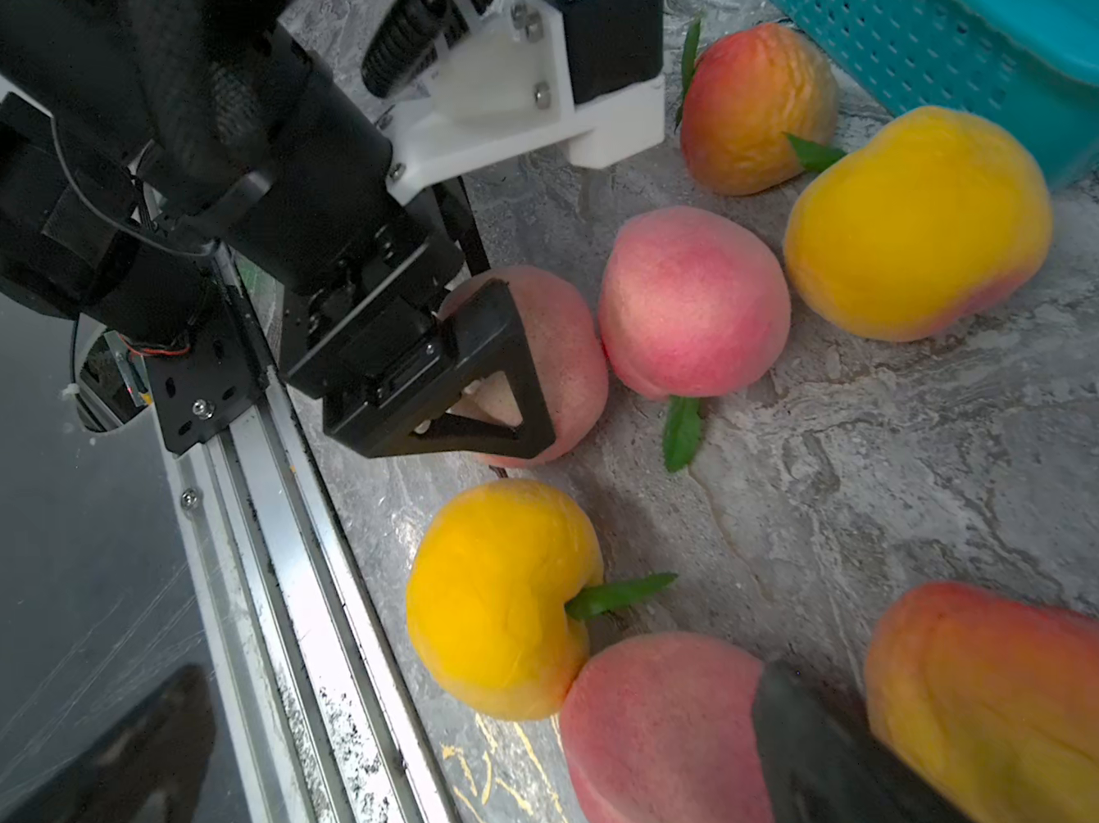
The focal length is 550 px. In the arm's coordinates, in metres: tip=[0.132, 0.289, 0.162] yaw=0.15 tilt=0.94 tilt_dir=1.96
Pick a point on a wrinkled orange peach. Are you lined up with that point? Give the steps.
Wrinkled orange peach: pixel (1040, 715)
Spot straight below the gripper: (583, 679)
Error right in the picture: about 0.116 m
Error up in the picture: about -0.005 m
Picture right, in the arm's axes = (cos(yaw), sin(yaw)) = (cos(0.15), sin(0.15)) = (0.989, 0.149)
Picture up, in the arm's axes = (-sin(yaw), cos(yaw)) = (-0.149, 0.989)
Move = error right * picture right + error up * picture up = 0.116 * (0.989, 0.149) + (-0.005) * (-0.149, 0.989) = (0.115, 0.012) m
New position = tip + move = (0.132, 0.289) + (0.115, 0.012) = (0.247, 0.301) m
Distance to move = sqrt(0.115^2 + 0.012^2) = 0.116 m
Lined up (within 0.02 m)? 0.116 >= 0.02, so no
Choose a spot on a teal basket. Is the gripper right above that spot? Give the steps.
Teal basket: pixel (1083, 22)
Spot straight below the gripper: (583, 679)
Error right in the picture: about 0.158 m
Error up in the picture: about 0.157 m
Picture right, in the arm's axes = (cos(yaw), sin(yaw)) = (cos(0.15), sin(0.15)) = (0.989, 0.149)
Picture up, in the arm's axes = (-sin(yaw), cos(yaw)) = (-0.149, 0.989)
Move = error right * picture right + error up * picture up = 0.158 * (0.989, 0.149) + 0.157 * (-0.149, 0.989) = (0.133, 0.179) m
New position = tip + move = (0.132, 0.289) + (0.133, 0.179) = (0.265, 0.468) m
Distance to move = sqrt(0.133^2 + 0.179^2) = 0.223 m
Lined up (within 0.02 m)? 0.223 >= 0.02, so no
